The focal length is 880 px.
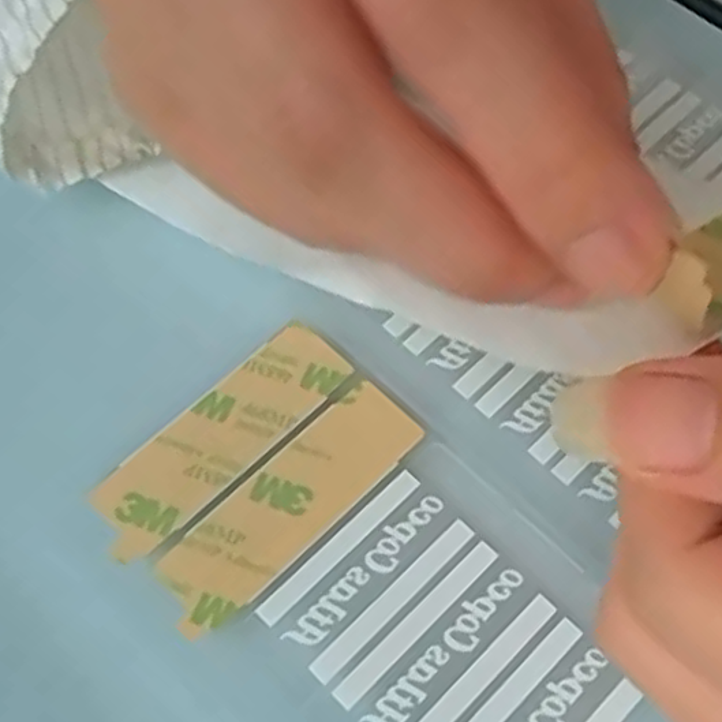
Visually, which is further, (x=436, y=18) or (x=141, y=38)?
(x=141, y=38)

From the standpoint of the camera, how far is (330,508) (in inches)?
7.17

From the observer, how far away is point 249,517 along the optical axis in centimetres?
18.2

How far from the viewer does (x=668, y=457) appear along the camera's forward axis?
4.31 inches

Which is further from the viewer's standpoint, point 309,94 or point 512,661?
point 512,661

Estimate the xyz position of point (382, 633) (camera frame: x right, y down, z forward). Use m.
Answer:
(0.004, 0.053, 0.169)

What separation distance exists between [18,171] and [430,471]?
122mm

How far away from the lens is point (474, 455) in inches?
7.31

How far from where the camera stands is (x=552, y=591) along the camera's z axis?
0.555 feet

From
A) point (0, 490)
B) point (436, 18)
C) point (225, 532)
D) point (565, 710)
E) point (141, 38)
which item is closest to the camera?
point (436, 18)

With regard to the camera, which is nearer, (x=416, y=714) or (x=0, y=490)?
(x=416, y=714)

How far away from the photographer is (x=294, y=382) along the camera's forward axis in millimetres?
197

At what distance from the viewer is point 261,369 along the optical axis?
19.9cm

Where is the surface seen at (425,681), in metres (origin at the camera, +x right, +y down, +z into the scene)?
(0.012, 0.061, 0.163)

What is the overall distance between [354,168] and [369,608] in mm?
94

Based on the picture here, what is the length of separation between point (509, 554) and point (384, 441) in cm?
3.6

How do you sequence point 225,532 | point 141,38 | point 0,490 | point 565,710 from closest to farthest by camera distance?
point 141,38
point 565,710
point 225,532
point 0,490

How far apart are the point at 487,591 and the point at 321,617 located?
33mm

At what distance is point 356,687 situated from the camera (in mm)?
164

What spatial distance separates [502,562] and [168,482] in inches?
2.82

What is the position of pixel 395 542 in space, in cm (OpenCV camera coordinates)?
(0.7, 3.7, 17.7)

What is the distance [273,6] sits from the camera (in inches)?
4.31

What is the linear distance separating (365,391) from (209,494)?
0.040 meters
